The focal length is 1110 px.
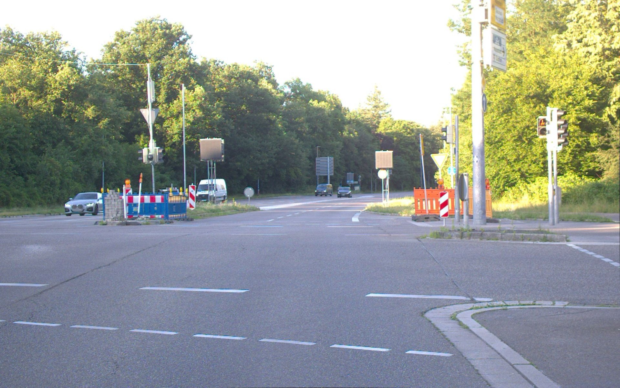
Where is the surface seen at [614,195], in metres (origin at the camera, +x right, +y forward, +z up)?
(13.60, 49.16, -0.22)

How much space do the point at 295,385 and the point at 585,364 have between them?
246 cm

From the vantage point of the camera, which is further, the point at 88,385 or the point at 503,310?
the point at 503,310

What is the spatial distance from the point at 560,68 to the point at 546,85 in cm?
314

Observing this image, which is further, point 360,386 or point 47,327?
point 47,327

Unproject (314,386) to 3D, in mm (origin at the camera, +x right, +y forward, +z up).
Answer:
(45, 7901, -1393)

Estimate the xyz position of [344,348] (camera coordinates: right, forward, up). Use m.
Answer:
(0.32, 9.61, -1.36)

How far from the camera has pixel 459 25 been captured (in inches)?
3119

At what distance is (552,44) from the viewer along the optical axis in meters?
75.2

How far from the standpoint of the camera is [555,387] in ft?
26.0

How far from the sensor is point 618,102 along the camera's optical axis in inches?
2444

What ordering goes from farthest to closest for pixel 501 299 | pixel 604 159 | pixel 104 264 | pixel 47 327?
pixel 604 159, pixel 104 264, pixel 501 299, pixel 47 327

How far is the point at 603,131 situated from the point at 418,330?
54.5 m

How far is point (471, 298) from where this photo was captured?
507 inches

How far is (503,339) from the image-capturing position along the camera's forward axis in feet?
33.0

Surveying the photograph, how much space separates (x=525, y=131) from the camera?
59.3 meters

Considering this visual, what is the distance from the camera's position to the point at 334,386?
792cm

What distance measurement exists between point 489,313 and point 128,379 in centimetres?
487

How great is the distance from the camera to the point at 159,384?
26.2 feet

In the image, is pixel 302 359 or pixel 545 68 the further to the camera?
pixel 545 68

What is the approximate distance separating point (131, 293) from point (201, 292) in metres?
0.88

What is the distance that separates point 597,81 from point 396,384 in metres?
56.3

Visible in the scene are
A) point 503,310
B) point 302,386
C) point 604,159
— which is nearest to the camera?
point 302,386
